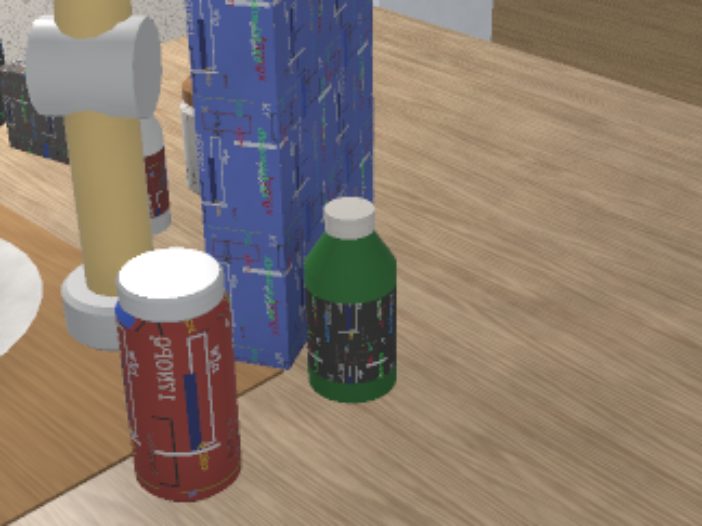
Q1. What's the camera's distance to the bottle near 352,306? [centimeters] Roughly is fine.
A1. 76

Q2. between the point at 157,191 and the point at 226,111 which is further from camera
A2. point at 157,191

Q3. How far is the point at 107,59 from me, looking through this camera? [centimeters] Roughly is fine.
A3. 74

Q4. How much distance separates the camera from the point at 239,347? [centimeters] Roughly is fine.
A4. 82

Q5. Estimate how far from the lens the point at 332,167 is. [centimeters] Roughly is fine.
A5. 85

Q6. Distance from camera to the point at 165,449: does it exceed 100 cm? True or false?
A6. False

